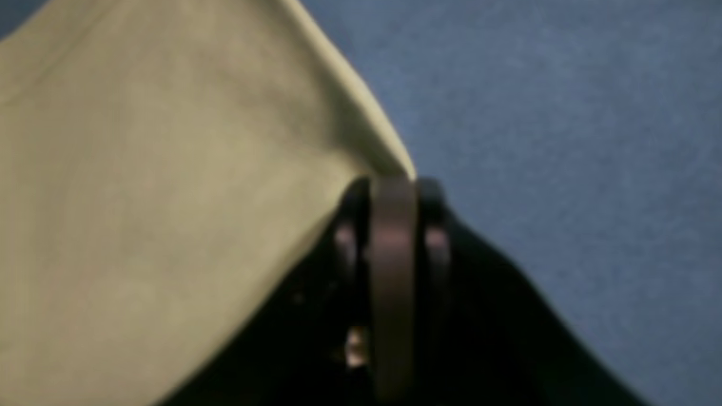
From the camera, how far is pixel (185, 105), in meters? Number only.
0.165

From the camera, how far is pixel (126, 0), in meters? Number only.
0.176

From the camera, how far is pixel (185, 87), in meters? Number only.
0.166

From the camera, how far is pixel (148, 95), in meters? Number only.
0.169

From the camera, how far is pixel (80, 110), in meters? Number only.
0.175

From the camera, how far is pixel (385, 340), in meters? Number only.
0.090

